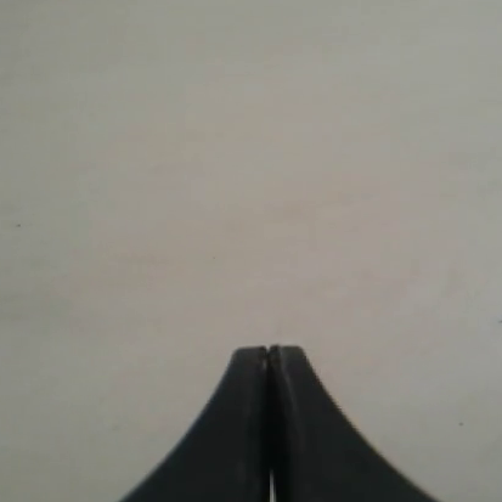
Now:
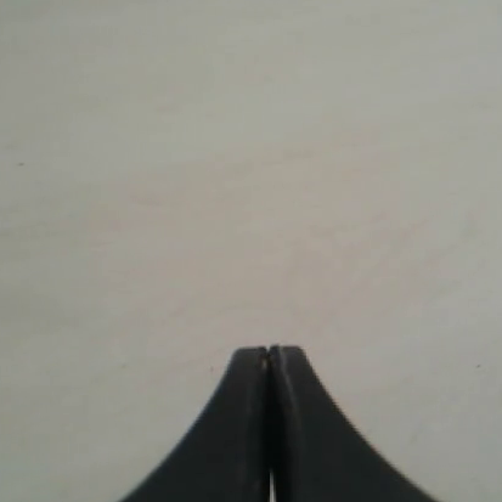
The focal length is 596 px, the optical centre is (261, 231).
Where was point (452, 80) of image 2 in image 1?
[436, 132]
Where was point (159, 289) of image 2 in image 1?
[150, 347]
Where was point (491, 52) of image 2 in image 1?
[474, 104]
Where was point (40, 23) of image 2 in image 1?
[37, 80]
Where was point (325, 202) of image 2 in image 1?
[312, 256]
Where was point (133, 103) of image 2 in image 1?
[126, 159]
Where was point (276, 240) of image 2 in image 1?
[265, 295]
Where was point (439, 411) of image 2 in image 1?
[425, 469]
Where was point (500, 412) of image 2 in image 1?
[484, 469]
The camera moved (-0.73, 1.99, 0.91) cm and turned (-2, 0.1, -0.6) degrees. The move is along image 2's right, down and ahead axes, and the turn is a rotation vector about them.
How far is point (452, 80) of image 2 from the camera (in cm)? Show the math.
Same point in image 1: (436, 132)
Lens distortion: small
Corrected for the turn = (436, 132) rotated by (2, -0.1, 0.6) degrees = (437, 112)
Shift in y = 112 - 80 = 32 px
Pixels from centre = 112 - 231 = -119 px
Depth = (focal length · move down - pixels from centre · move ahead) / shift = (596 · 1.99 - (-119) · 0.91) / 32 = (1186.04 - (-108.29)) / 32 = 1294.33 / 32 = 40.4 cm
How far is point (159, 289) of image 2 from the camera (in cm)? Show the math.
Same point in image 1: (150, 347)
Lens distortion: small
Corrected for the turn = (150, 347) rotated by (2, -0.1, 0.6) degrees = (149, 324)
Shift in y = 324 - 289 = 35 px
Pixels from centre = 324 - 231 = 93 px
Depth = (focal length · move down - pixels from centre · move ahead) / shift = (596 · 1.99 - 93 · 0.91) / 35 = (1186.04 - 84.63) / 35 = 1101.41 / 35 = 31.5 cm
